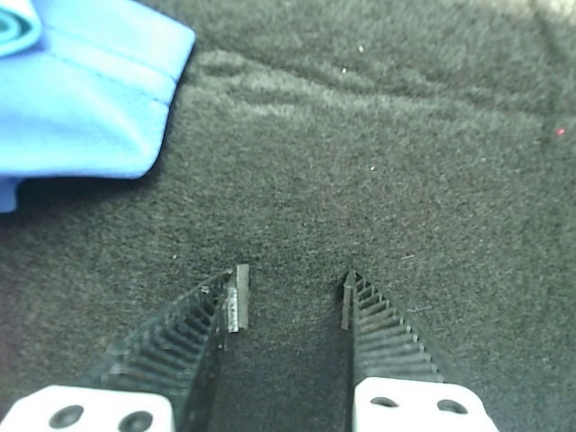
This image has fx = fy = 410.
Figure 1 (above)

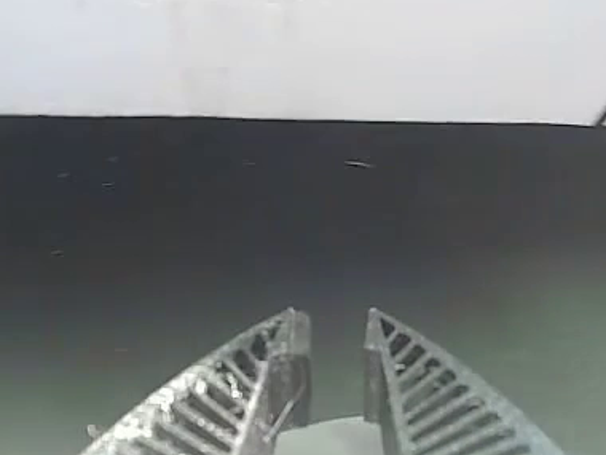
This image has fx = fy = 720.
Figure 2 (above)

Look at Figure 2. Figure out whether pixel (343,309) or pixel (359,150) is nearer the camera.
pixel (343,309)
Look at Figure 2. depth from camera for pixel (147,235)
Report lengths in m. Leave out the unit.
0.234
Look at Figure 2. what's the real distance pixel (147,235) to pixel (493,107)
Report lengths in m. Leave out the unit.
0.154
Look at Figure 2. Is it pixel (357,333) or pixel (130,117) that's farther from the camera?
pixel (130,117)
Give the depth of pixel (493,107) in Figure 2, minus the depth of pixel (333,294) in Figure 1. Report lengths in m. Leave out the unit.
0.157
